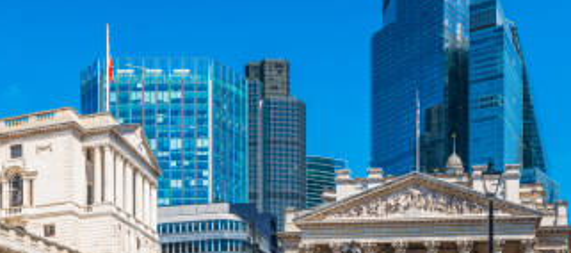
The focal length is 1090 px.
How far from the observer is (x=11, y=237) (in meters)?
61.1

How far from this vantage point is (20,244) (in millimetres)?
61938

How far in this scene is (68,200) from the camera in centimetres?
7902

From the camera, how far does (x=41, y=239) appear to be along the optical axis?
217 ft

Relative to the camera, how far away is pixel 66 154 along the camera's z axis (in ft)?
259
